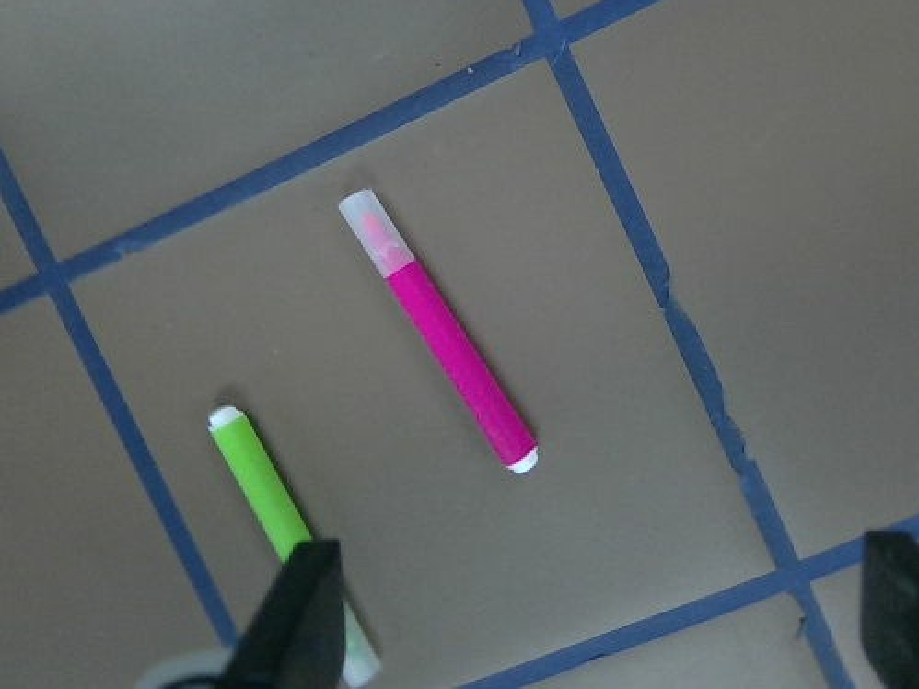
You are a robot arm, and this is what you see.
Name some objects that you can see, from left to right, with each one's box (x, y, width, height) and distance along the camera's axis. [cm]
1. green marker: [208, 405, 173, 284]; 35.9 cm
2. pink marker: [339, 190, 199, 283]; 34.8 cm

